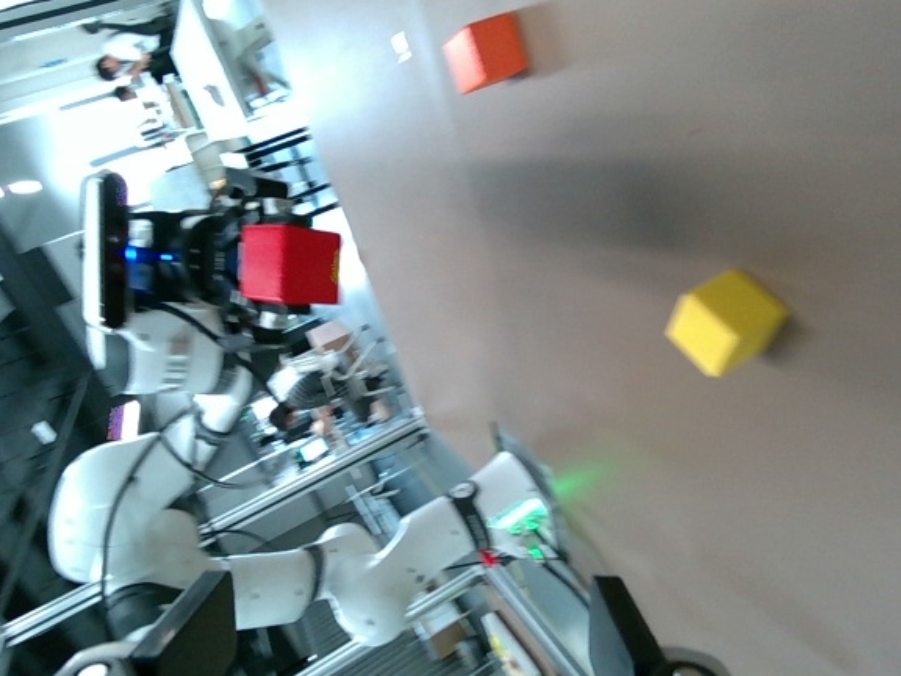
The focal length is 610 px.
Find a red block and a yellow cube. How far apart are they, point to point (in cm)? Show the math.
Red block: at (290, 263), depth ≈ 37.7 cm
Yellow cube: at (725, 320), depth ≈ 40.4 cm
Gap across the image ≈ 28.5 cm
Depth gap = 40.4 - 37.7 = 2.7 cm
Straight-line distance = sqrt(gap across the image^2 + depth gap^2) = sqrt(28.5^2 + 2.7^2) = 28.6 cm
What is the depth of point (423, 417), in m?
1.675
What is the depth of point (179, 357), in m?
0.490
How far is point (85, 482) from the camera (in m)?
0.684
